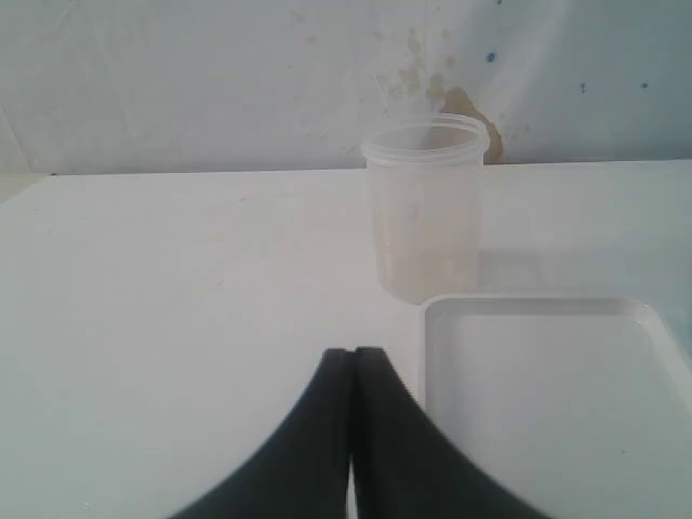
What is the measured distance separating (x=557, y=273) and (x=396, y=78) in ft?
1.079

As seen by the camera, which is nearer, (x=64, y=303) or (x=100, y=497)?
(x=100, y=497)

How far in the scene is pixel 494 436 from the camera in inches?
12.89

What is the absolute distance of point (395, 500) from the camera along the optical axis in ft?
0.209

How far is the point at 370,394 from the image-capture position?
0.094 meters

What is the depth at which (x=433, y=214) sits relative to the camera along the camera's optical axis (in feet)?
1.326

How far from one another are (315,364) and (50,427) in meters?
0.185

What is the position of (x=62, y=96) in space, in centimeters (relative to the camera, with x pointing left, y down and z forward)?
(39.2, -19.3, 74.8)

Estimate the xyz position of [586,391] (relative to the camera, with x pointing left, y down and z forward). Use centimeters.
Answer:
(-15.9, 10.2, 35.1)

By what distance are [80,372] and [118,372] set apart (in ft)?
0.100

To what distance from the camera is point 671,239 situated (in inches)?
19.92

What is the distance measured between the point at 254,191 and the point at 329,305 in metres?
0.279

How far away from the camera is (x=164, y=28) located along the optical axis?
67.8 cm

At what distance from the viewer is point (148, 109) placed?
741 mm

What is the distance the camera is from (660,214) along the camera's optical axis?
54.9 centimetres

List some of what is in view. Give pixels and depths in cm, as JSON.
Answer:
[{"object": "white tray", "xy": [562, 400], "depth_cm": 34.7}, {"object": "frosted translucent cup", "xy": [424, 210], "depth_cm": 40.1}]

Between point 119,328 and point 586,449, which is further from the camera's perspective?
point 119,328

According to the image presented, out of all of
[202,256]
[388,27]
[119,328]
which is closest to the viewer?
[119,328]
